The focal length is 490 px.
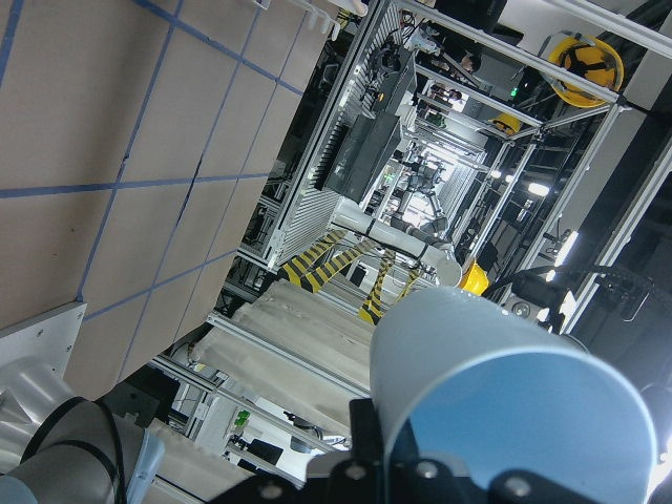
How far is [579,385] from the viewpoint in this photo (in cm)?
15.6

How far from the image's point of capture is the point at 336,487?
0.108m

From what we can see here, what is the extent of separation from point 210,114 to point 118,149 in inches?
9.82

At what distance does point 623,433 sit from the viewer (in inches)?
5.61

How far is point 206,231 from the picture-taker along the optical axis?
1.135 m

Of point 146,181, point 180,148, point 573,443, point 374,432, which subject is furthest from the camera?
point 180,148

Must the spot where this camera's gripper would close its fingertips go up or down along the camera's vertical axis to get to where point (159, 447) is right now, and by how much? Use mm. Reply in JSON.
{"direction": "down", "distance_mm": 198}

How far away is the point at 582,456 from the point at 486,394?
45 mm

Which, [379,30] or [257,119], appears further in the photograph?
[379,30]

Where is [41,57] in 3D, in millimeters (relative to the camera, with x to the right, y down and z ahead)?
(-290, -192, 473)

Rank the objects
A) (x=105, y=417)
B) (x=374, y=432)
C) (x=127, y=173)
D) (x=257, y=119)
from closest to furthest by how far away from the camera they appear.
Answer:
(x=374, y=432) < (x=105, y=417) < (x=127, y=173) < (x=257, y=119)

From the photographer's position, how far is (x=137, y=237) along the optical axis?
0.833 meters

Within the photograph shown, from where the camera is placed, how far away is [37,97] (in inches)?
19.38

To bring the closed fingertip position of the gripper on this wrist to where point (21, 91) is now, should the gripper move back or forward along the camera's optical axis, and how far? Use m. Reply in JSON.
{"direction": "forward", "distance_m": 0.310}

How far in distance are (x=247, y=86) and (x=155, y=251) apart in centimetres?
36.9

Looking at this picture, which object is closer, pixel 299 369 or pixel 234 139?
pixel 234 139

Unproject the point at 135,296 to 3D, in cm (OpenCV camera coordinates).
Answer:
(-39.3, 8.3, 94.2)

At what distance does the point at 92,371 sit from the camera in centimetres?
91.6

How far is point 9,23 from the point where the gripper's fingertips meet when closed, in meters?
0.477

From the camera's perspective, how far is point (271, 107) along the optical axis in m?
1.155

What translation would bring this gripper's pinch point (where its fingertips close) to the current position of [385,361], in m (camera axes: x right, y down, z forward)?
(0.003, -0.021, 0.003)

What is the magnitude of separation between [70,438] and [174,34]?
537 mm

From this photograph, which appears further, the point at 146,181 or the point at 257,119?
the point at 257,119

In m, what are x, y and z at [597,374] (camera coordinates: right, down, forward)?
(0.077, 0.036, 0.144)

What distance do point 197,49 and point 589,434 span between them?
0.742m

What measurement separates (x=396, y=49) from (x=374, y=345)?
2271mm

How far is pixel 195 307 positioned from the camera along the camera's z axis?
133.3 centimetres
